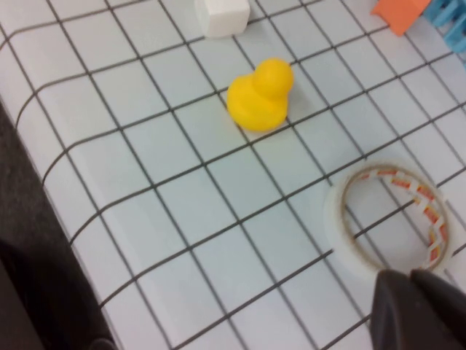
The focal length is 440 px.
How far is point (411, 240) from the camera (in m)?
0.333
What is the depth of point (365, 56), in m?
0.401
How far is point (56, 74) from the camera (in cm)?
31.2
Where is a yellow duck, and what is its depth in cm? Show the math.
Position in the image: (256, 95)
Opposite edges: (260, 64), (260, 130)
Apparent size = 130 − 64 = 66 px
True size ≈ 4.8 cm
Distance = focal length × true size / apparent size = 440 × 4.8 / 66 = 32.0 cm
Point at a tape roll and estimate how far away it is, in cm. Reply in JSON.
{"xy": [395, 174], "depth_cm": 33.9}
